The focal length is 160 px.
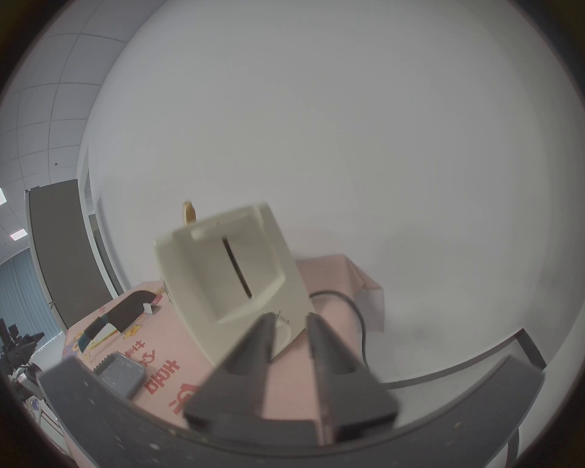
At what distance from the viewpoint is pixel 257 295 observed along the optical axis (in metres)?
0.142

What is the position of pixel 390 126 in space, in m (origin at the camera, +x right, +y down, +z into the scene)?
(0.199, -0.217, 0.251)

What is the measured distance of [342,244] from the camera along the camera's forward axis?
1.194 feet

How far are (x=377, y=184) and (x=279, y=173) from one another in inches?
8.52

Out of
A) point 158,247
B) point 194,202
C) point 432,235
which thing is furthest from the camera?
point 194,202

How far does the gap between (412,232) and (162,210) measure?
83.6 cm

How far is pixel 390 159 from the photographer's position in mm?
275

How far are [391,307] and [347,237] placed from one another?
0.809ft

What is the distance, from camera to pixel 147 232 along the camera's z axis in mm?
624

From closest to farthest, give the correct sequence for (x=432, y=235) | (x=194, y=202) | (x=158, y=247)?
(x=158, y=247), (x=432, y=235), (x=194, y=202)

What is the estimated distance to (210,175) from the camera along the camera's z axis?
41.0 centimetres

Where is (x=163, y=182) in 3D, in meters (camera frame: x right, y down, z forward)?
(-0.496, -0.193, 0.488)

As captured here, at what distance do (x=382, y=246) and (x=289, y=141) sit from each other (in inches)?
12.57

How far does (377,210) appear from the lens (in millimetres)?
316

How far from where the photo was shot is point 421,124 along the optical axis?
0.224 meters

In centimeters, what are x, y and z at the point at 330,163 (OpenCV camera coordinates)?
(7.9, -14.7, 31.2)

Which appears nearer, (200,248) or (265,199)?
(200,248)

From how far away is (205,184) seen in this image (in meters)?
0.423

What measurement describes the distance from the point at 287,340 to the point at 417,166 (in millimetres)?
381

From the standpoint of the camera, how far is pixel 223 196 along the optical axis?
1.358ft

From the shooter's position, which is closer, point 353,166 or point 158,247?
point 158,247

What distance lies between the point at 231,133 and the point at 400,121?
39.9 centimetres

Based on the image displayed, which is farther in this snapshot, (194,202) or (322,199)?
(194,202)
